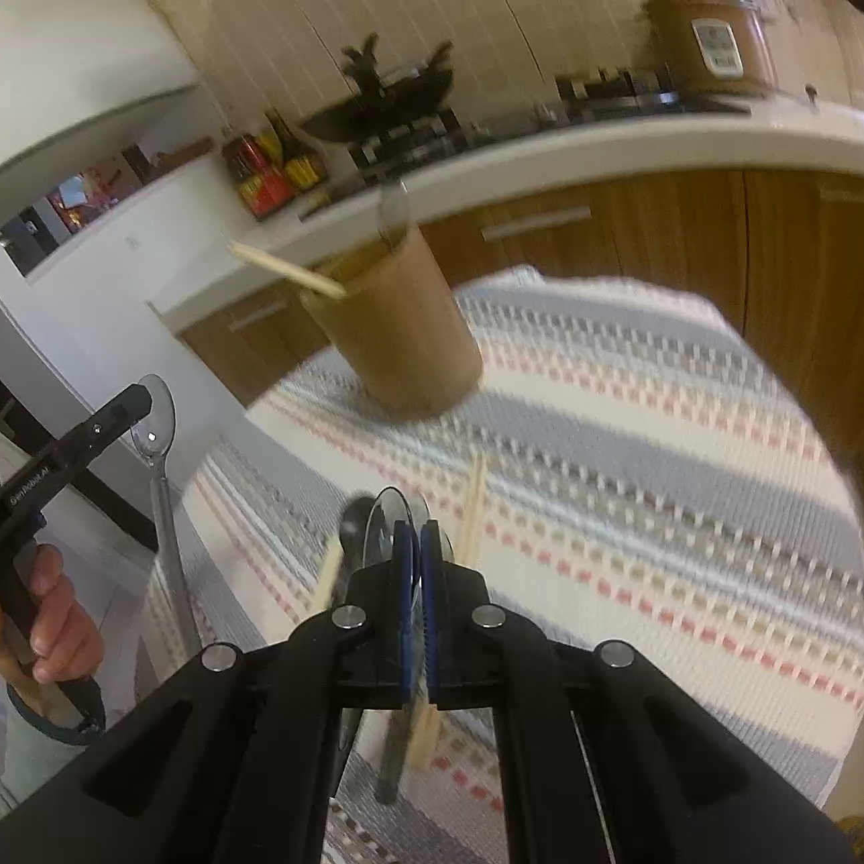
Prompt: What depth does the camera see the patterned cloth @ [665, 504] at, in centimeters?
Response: 20.1 centimeters

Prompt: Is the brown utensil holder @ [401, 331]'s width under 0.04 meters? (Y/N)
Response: N

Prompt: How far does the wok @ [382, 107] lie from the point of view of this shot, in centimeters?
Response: 51.2 centimeters

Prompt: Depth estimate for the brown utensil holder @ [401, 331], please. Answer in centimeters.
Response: 26.5 centimeters

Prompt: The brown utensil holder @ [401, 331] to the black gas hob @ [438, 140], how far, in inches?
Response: 23.1 inches

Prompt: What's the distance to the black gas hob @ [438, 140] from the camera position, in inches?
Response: 24.1 inches

